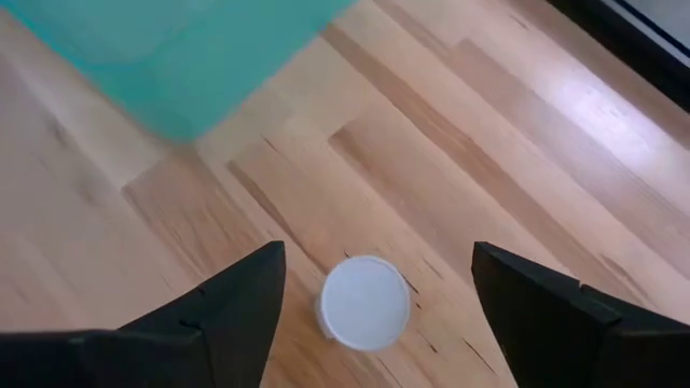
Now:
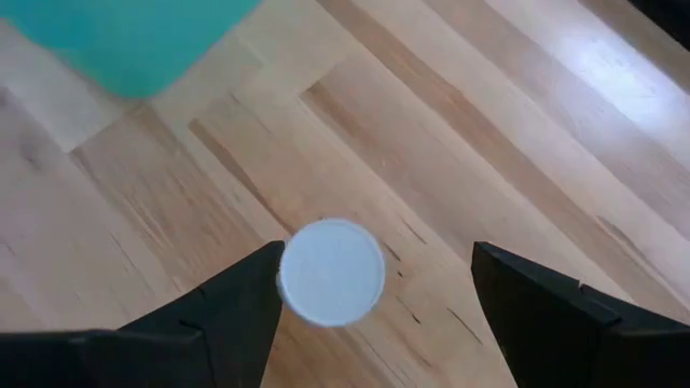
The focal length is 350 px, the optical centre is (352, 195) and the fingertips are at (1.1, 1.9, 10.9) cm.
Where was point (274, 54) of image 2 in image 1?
[305, 104]
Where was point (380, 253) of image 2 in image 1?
[406, 289]
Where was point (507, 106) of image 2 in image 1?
[512, 150]
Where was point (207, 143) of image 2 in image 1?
[243, 183]
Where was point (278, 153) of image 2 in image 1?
[307, 192]
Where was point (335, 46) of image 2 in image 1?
[359, 97]
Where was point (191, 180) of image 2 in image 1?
[228, 217]
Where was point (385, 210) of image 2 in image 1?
[404, 246]
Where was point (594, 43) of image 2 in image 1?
[589, 94]
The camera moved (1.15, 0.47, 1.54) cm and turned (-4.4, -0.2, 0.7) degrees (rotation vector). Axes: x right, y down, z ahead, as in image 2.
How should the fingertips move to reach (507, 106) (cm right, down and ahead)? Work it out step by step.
In image 1: (512, 150)
Lens distortion: small, but the shift is too small to rely on once the turn is undone
Estimated depth ≈ 17.7 cm
Right of the camera = (x - centre x) · depth / focal length = (507 - 352) · 17.7 / 350 = 7.8 cm
Down from the camera = (y - centre y) · depth / focal length = (106 - 195) · 17.7 / 350 = -4.5 cm
Offset = (right, down, depth) - fingertips = (7.8, -4.5, 17.7) - (1.1, 1.9, 10.9) = (6.7, -6.4, 6.8) cm
Between the fingers? no
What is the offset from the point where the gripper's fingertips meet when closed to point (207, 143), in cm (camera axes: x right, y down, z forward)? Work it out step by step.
In image 1: (243, 183)
Lens distortion: small
Corrected for the turn = (243, 183) rotated by (4.4, 0.2, -0.7) degrees = (243, 157)
Parallax in x = 243 - 207 = 36 px
Pixels from centre = 243 - 352 = -109 px
Depth = (focal length · move right - pixels from centre · move ahead) / parallax = (350 · 1.15 - (-109) · 1.54) / 36 = (402.5 - (-167.86)) / 36 = 570.36 / 36 = 15.8 cm
Right of the camera = (x - centre x) · depth / focal length = (207 - 352) · 15.8 / 350 = -6.5 cm
Down from the camera = (y - centre y) · depth / focal length = (143 - 195) · 15.8 / 350 = -2.3 cm
Offset = (right, down, depth) - fingertips = (-6.5, -2.3, 15.8) - (1.1, 1.9, 10.9) = (-7.6, -4.2, 4.9) cm
Between the fingers? no
